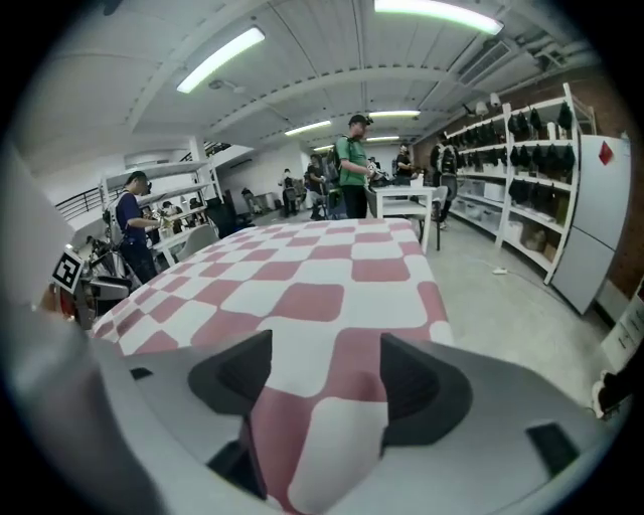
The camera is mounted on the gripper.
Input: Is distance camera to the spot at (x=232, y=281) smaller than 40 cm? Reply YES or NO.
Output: YES
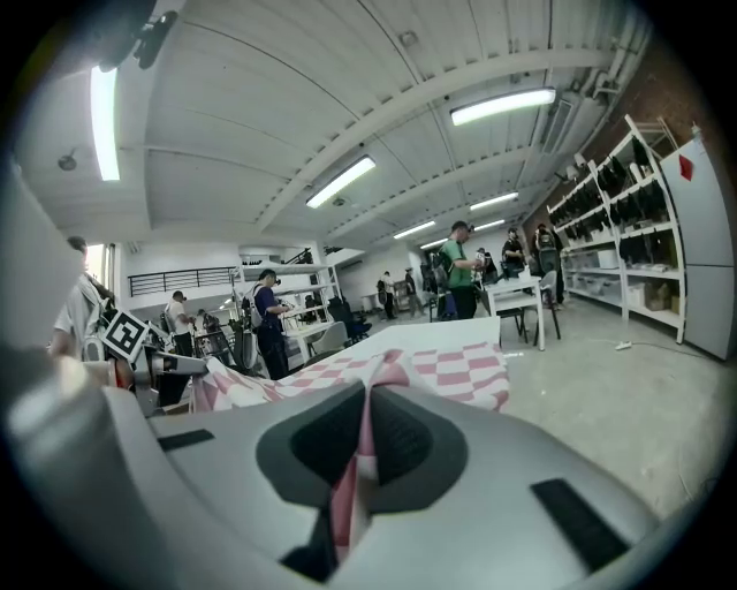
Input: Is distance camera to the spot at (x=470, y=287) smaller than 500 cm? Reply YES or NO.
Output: YES
